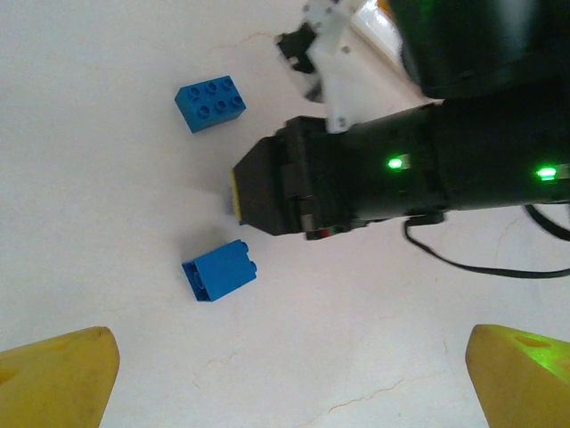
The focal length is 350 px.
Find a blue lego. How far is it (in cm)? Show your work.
Position in the image: (210, 102)
Endpoints: (181, 112), (238, 93)
Size in pixels = √((238 - 181)² + (112 - 93)²) = 60 px
Actual size ≈ 5.0 cm
Depth = focal length · actual size / size in pixels = 350 · 5.0 / 60 = 29.2 cm
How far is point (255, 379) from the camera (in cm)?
27.2
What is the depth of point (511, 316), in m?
0.474
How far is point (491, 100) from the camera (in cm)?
13.9
